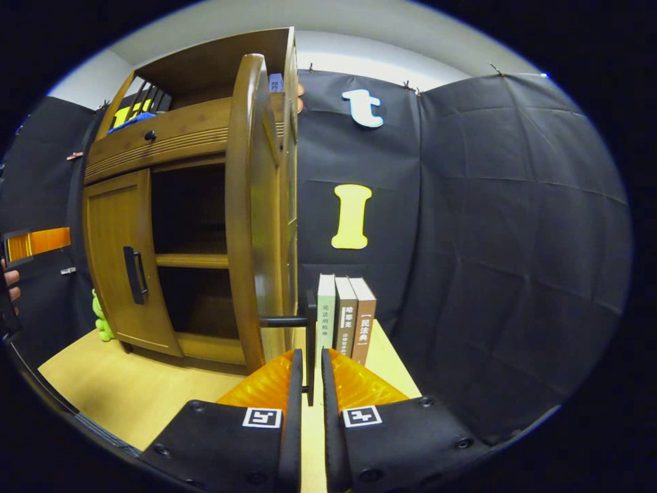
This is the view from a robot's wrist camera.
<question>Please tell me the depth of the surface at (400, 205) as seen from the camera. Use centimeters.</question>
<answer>107.4 centimeters</answer>
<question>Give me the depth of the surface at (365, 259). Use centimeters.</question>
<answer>109.9 centimeters</answer>
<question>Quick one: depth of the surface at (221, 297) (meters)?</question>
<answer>0.769 meters</answer>
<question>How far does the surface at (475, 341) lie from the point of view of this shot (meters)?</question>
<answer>0.701 meters</answer>
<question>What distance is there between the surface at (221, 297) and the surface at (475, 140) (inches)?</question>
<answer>52.0 inches</answer>
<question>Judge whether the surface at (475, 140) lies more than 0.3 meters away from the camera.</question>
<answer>yes</answer>
